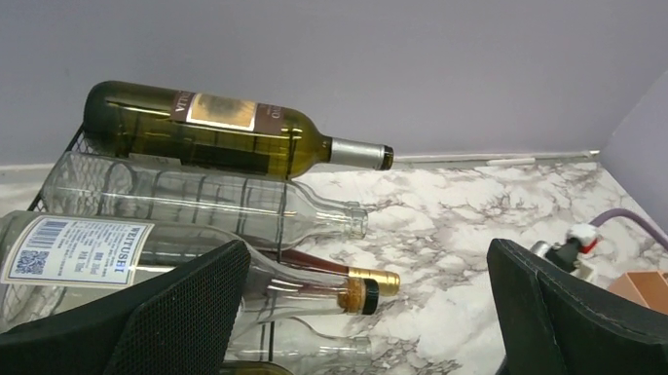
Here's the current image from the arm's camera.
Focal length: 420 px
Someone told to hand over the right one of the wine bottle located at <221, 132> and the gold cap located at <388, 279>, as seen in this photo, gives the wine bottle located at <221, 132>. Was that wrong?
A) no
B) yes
B) yes
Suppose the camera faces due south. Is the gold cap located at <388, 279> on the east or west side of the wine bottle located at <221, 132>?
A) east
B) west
B) west
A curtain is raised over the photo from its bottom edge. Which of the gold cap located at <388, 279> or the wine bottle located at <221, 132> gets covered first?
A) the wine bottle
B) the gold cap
B) the gold cap
